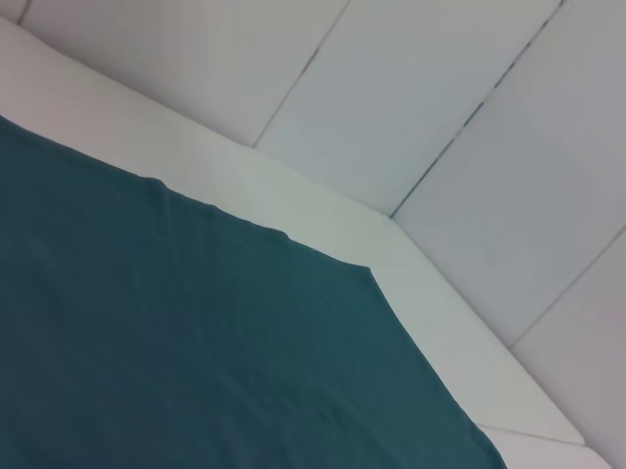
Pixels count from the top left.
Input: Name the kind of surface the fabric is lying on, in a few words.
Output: A plain white surface
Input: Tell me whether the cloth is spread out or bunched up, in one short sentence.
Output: The cloth is spread out mostly flat, with a few slight wrinkles.
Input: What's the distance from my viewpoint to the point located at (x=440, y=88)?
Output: 1.134 m.
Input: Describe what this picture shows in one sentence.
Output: A dark teal piece of fabric lies spread on a white surface, with pale panels separated by thin lines beyond its edge.
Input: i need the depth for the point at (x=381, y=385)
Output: 0.598 m.
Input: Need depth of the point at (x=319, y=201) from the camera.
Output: 1.025 m.
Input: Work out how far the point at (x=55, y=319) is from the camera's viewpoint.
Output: 0.385 m.
